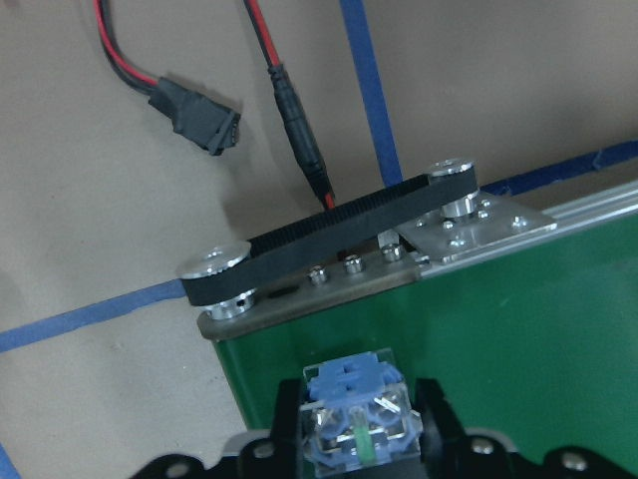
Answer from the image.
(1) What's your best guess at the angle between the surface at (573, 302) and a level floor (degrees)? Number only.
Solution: 1
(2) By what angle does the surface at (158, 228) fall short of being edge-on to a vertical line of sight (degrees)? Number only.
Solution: 90
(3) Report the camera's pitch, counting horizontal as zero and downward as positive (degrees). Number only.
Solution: 72
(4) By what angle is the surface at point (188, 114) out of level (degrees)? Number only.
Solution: 5
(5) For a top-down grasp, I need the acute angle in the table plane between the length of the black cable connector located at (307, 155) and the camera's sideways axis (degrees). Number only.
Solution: 68
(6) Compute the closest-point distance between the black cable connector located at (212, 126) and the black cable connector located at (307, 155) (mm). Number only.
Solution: 18
